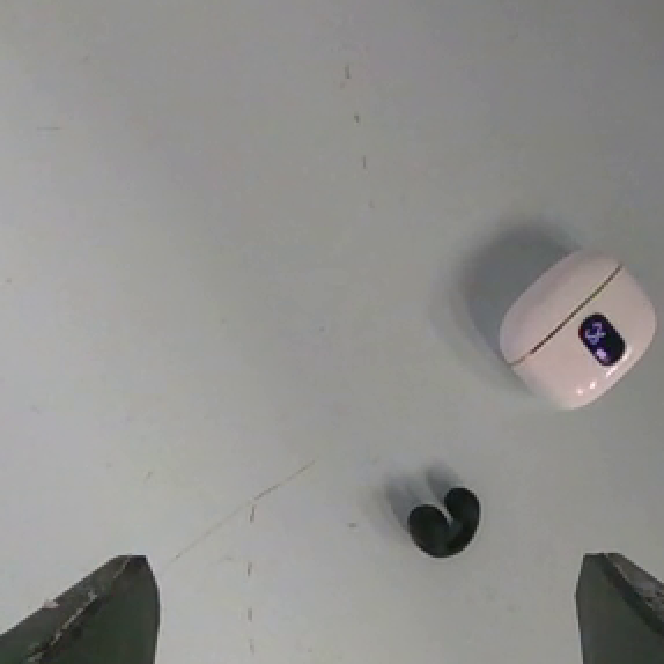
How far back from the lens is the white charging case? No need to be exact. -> 34 cm
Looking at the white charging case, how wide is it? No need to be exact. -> 5 cm
